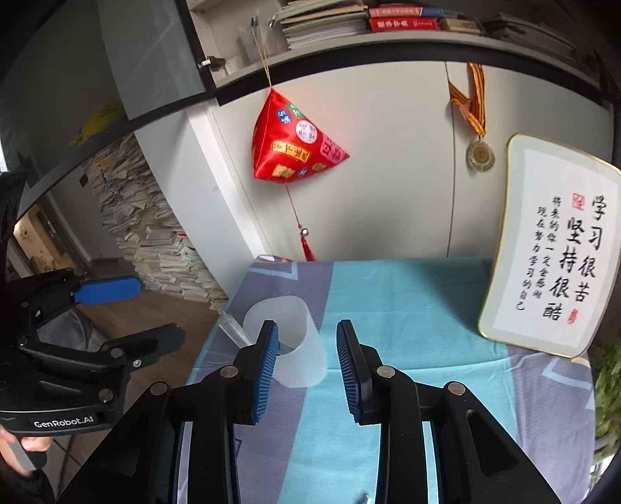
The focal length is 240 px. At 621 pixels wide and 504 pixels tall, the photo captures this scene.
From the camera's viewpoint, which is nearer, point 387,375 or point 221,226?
point 387,375

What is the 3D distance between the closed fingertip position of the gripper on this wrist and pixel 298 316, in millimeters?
103

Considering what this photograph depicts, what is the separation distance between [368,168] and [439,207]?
18.9 cm

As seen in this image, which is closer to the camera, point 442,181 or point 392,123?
point 392,123

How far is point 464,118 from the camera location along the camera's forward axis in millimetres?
320

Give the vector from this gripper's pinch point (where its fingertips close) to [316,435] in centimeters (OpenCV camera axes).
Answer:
(0.8, 14.6, 8.0)

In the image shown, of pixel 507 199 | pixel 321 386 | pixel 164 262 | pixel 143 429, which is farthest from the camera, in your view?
pixel 164 262

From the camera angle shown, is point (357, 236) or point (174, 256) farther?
point (174, 256)

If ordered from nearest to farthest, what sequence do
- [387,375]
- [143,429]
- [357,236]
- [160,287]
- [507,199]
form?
[143,429]
[387,375]
[507,199]
[357,236]
[160,287]

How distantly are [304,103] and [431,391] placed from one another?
0.50m

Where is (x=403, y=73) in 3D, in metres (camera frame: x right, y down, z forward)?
(0.173, -0.351, 0.307)

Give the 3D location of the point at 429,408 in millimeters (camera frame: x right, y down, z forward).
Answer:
(39, 47, 61)

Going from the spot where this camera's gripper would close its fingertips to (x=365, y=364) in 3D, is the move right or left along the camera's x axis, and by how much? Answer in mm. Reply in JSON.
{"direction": "right", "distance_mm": 21}

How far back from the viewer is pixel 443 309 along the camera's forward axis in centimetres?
27.8

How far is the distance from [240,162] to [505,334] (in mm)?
629

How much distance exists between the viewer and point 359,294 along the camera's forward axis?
33.9cm

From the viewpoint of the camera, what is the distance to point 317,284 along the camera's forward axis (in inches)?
14.76

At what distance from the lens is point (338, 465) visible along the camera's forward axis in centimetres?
17.8

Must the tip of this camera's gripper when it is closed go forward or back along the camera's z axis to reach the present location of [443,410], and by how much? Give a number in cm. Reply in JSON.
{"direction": "back", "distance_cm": 7.1}

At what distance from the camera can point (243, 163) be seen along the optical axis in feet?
1.78

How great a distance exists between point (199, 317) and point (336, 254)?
0.85m

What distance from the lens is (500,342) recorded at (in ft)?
0.69

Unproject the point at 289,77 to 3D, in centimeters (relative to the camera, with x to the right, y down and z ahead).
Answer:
(-3.8, -38.3, 37.7)

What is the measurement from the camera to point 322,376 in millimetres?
258

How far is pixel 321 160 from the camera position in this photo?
0.42 meters

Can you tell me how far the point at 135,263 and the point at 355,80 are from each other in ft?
5.00

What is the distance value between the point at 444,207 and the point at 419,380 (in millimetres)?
409
